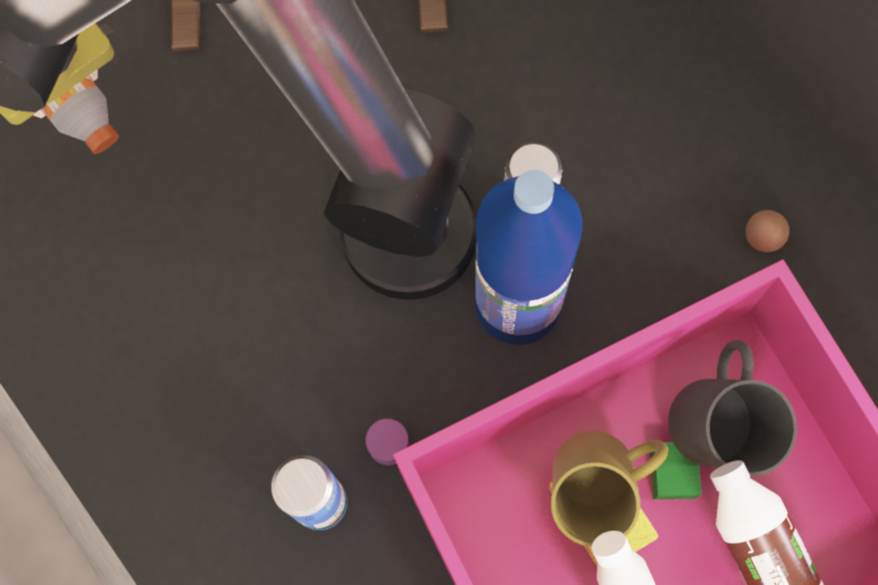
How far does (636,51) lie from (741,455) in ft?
1.511

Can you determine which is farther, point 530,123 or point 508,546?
point 530,123

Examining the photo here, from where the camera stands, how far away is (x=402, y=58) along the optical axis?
125.7 cm

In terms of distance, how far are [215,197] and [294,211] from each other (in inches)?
3.43

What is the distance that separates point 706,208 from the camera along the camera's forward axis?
47.06 inches

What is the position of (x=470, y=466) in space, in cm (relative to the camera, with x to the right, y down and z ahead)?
(3.1, 17.1, 111.9)

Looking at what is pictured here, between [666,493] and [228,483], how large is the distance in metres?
0.425

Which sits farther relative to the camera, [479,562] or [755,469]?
[479,562]

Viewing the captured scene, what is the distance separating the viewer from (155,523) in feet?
3.654

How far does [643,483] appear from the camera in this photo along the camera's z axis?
1.110 metres

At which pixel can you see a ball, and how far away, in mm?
(767, 230), 1143 mm

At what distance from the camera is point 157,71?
4.133 feet

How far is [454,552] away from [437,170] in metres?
0.331

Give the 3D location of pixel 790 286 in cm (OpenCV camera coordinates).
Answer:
(32.2, -0.5, 104.3)

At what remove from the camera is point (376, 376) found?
1151 millimetres

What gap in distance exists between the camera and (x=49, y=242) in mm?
1203

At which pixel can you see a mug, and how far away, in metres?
(735, 420), 1.086 metres

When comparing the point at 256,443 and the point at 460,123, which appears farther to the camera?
the point at 256,443

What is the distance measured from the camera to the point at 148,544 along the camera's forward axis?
43.62 inches
